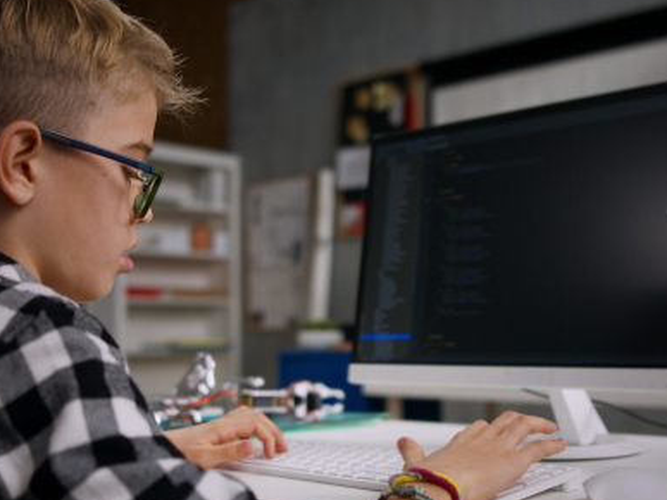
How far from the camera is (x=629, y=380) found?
95 cm

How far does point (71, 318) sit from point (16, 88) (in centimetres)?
24

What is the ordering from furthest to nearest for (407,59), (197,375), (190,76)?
(190,76) → (407,59) → (197,375)

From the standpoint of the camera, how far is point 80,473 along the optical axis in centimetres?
53

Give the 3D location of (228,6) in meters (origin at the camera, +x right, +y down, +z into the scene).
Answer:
(-0.73, -1.69, 5.70)

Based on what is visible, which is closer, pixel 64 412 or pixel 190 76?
pixel 64 412

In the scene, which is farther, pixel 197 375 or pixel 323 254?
pixel 323 254

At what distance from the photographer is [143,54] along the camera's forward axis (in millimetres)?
808

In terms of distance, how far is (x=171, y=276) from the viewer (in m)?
5.18

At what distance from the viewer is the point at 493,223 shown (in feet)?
3.63

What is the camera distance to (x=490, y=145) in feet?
3.70

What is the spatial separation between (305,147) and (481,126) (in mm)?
3955

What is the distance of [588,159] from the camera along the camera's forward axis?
1039 mm

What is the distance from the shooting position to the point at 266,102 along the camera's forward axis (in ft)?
17.5

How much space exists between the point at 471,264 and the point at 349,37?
4.01m

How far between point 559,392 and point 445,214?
29cm

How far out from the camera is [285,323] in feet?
16.3

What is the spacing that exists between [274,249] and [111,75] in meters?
4.33

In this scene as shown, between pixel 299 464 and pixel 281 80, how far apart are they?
455cm

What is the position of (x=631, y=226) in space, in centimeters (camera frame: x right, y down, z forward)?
(37, -3, 99)

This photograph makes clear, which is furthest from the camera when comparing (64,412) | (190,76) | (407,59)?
(190,76)

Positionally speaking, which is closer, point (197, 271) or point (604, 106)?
point (604, 106)

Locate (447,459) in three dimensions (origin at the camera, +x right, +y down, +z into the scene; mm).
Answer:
(105, 194, 742)
